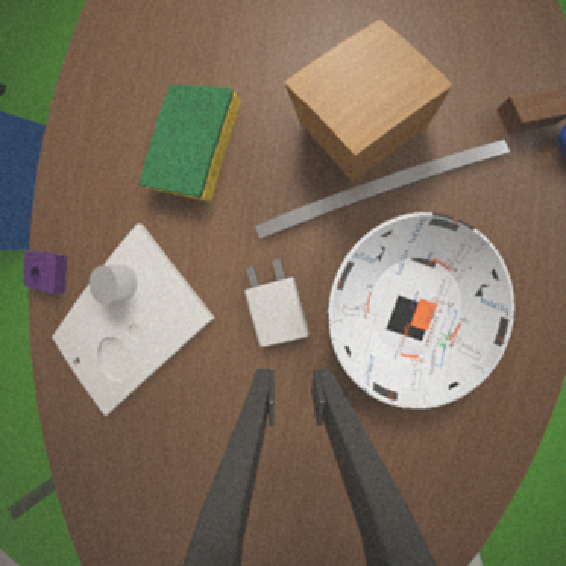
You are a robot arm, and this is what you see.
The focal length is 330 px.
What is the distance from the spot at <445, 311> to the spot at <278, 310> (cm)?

13.3 centimetres

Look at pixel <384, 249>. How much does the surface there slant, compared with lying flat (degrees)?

50°

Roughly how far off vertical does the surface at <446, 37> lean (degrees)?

90°

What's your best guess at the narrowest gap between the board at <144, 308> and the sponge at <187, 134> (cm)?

3.4 centimetres

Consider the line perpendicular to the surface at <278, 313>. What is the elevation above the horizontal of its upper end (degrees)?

90°

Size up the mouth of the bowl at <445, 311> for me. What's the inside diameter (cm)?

13.3 centimetres

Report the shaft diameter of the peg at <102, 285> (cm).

3.5 centimetres

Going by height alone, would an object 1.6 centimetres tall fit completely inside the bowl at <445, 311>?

yes

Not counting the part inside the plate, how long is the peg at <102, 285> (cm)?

2.9 centimetres

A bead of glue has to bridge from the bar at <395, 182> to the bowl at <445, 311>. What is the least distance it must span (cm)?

3.9 centimetres

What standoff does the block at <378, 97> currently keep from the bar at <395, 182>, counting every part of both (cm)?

0.5 centimetres

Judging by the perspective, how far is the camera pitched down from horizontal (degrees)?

78°

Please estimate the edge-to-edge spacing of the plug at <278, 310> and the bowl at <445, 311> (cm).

3.4 centimetres

